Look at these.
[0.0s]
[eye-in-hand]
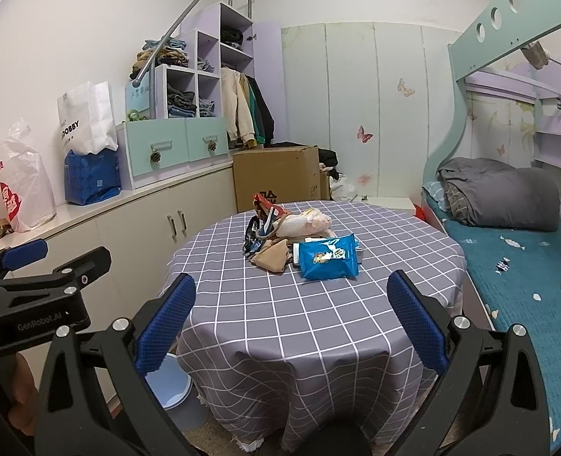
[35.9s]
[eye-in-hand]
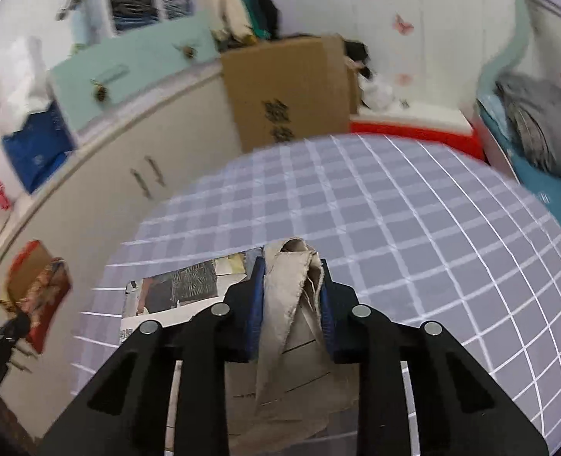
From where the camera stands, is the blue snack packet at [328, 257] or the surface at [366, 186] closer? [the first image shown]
blue snack packet at [328, 257]
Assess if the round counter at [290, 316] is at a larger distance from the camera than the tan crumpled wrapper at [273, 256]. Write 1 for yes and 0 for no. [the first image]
0
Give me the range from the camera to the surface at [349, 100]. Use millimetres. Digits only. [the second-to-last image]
1589
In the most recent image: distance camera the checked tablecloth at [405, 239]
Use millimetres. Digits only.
191
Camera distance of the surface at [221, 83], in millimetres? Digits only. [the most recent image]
855
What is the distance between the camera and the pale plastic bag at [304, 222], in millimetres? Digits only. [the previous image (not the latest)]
426
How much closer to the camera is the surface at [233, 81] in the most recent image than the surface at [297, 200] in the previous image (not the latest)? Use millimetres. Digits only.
474
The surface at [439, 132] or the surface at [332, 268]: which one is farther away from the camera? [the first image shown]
surface at [439, 132]
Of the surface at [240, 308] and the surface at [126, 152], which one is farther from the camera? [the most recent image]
surface at [126, 152]
